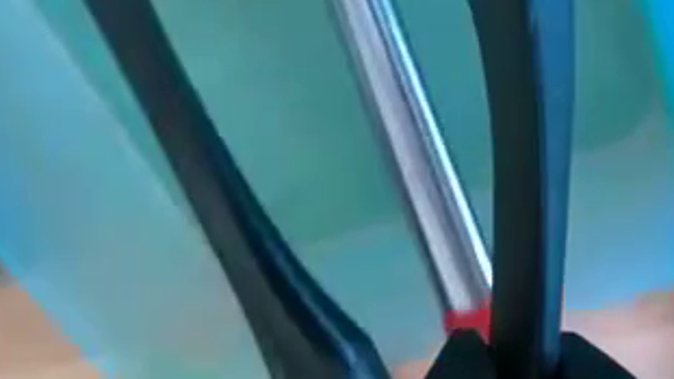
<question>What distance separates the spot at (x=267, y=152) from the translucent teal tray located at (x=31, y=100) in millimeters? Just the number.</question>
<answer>79</answer>
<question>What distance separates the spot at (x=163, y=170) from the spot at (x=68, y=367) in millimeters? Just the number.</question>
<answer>115</answer>
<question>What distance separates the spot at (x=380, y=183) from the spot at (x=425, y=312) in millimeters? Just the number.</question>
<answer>58</answer>
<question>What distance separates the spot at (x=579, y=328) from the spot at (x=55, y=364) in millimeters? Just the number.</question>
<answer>221</answer>
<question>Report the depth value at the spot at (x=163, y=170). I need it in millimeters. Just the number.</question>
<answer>259</answer>
